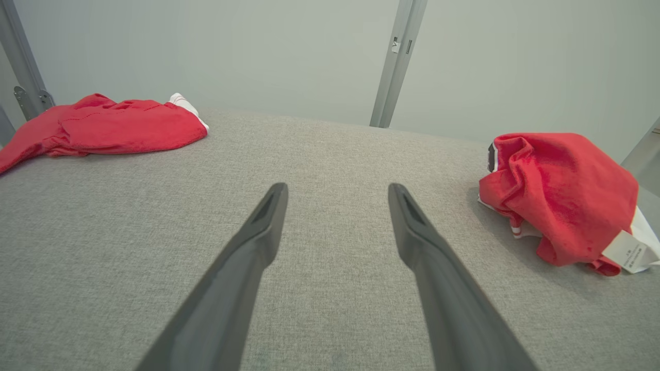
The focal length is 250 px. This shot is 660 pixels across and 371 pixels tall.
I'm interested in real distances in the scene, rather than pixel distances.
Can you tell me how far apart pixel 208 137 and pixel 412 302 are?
0.314 m

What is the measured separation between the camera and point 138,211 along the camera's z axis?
22.3 cm

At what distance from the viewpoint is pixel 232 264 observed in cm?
6.9

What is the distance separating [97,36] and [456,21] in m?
0.945

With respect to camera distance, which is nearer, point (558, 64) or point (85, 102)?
point (85, 102)

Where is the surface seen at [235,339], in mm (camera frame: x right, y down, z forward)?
(-24, 41, 61)

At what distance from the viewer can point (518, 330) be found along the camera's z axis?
189mm

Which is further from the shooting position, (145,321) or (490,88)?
(490,88)

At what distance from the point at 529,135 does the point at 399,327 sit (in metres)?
0.225

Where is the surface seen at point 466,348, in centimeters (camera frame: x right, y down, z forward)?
(3.0, 3.7, 5.2)

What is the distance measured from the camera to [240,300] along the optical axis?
6.5 centimetres

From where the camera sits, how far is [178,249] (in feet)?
0.654

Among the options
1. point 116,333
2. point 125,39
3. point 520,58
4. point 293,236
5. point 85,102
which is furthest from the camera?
point 520,58

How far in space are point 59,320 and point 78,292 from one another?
19 millimetres

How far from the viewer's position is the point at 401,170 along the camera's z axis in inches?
13.32

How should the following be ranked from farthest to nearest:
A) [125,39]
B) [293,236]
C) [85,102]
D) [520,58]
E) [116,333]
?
[520,58], [125,39], [85,102], [293,236], [116,333]

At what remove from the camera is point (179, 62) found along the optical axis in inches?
26.40

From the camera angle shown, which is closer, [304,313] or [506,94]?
[304,313]

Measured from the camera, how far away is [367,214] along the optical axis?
0.260m

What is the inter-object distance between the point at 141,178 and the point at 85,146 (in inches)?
2.95

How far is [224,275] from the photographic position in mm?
65

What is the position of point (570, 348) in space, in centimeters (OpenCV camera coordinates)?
(18.9, 13.5, 18.4)

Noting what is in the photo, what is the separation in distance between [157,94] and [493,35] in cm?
96.1
